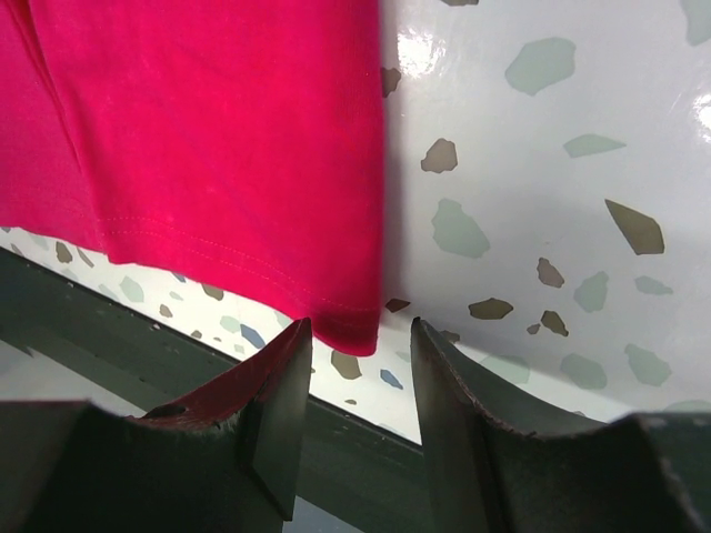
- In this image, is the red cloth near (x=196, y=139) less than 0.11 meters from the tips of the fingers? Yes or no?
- yes
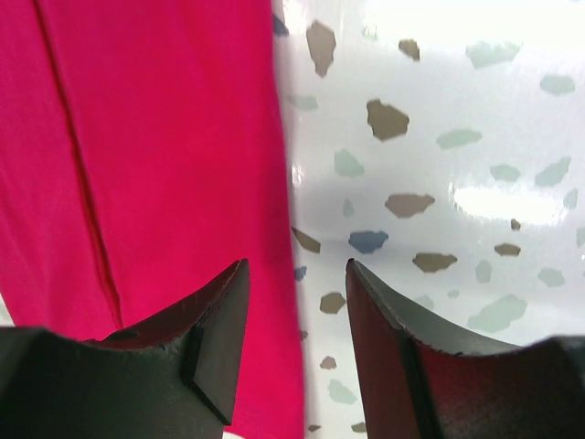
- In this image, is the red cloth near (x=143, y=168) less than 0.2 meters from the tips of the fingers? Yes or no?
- yes
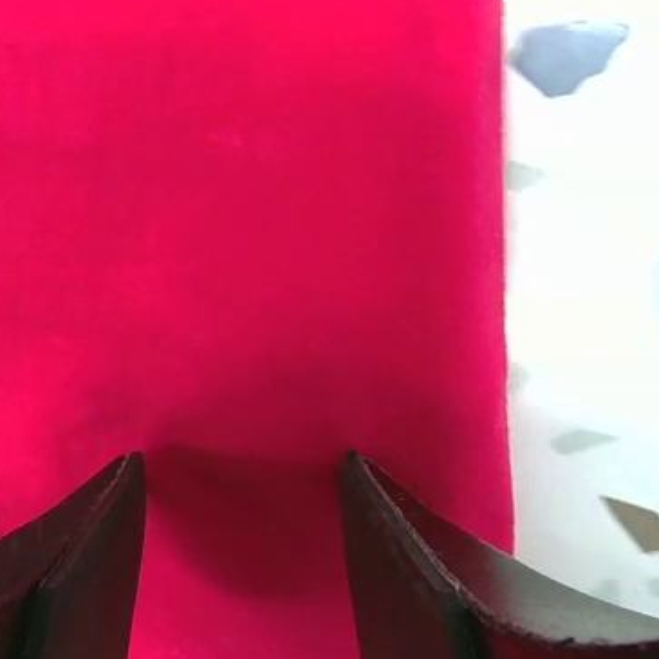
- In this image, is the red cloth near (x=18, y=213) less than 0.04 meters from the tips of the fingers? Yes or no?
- no
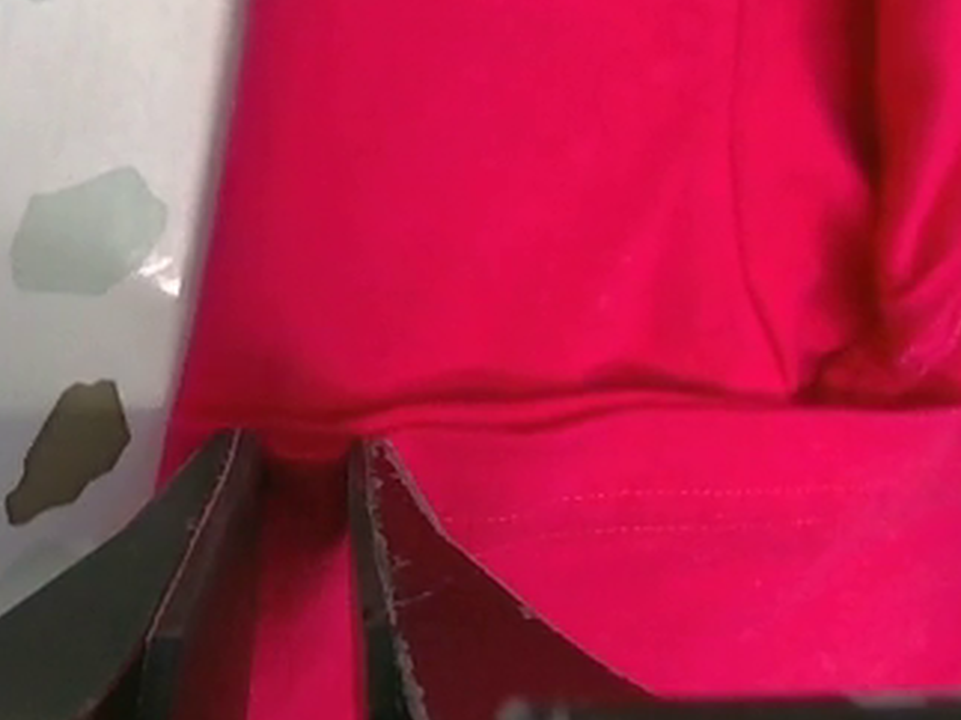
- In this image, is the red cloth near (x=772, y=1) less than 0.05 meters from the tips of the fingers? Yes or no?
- no
